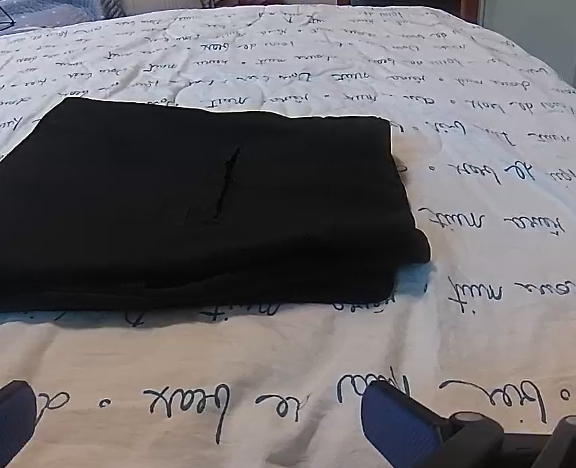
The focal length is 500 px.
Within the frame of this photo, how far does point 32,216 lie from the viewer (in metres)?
0.27

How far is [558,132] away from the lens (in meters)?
0.42

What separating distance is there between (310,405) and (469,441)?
120mm

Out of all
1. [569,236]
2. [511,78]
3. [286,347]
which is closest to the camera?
[286,347]

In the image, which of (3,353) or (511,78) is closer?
(3,353)

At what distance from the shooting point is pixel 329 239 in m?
0.25

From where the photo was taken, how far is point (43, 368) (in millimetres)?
208

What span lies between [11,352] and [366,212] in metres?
0.20

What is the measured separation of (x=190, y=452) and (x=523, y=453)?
13.1 centimetres

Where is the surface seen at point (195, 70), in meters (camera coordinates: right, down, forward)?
(-0.099, -0.186, 0.543)

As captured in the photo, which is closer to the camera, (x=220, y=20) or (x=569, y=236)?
(x=569, y=236)

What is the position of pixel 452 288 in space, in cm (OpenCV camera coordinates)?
(8.7, 2.7, 25.7)

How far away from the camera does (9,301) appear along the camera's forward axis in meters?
0.23

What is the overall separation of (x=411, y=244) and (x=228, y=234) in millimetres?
95

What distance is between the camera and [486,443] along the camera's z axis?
8.0 cm

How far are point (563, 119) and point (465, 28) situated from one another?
14.14 inches

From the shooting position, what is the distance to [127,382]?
8.02 inches

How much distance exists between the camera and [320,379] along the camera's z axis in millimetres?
207

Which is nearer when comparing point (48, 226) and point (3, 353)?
point (3, 353)

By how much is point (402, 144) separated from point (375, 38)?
12.88 inches

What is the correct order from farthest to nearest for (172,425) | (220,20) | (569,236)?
(220,20), (569,236), (172,425)

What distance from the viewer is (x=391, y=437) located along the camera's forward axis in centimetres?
11.4

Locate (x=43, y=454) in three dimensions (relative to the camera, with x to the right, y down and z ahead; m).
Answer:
(-0.094, 0.087, 0.169)
